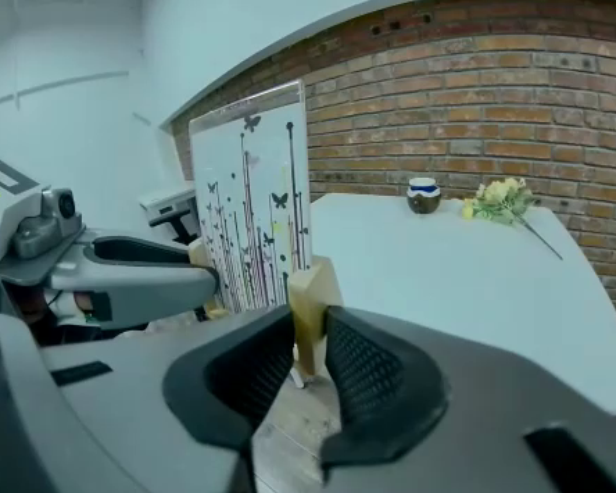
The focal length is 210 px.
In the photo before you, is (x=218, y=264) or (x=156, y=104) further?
(x=156, y=104)

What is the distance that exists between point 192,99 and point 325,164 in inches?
46.48

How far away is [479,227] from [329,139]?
0.706 metres

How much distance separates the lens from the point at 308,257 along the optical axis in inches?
4.15

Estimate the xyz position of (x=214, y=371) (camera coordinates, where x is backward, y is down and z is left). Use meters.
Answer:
(-0.058, 0.038, 0.028)

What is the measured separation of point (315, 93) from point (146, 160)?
210.4 cm

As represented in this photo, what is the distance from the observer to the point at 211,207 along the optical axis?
12.1 cm

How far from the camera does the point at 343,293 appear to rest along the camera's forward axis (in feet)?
1.176

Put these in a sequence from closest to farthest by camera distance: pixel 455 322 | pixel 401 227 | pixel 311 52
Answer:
pixel 455 322 < pixel 401 227 < pixel 311 52

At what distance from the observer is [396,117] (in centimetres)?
64.6

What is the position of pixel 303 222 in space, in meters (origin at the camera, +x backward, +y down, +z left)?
(-0.100, -0.011, 0.002)

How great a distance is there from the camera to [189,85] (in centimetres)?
110.3

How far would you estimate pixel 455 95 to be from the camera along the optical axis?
0.485m

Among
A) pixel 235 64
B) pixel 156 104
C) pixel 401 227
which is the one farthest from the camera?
pixel 156 104

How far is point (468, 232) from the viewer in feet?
1.381

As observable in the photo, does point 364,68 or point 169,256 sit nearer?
point 169,256

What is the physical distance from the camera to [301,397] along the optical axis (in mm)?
828

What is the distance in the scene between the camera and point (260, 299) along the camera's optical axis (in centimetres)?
12.7

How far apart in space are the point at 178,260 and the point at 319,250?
0.368 metres

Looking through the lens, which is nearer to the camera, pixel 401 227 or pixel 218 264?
pixel 218 264

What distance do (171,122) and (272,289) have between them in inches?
103.54

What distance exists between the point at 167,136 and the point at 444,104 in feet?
8.457

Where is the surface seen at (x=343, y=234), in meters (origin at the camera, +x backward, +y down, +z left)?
(-0.542, -0.031, -0.092)
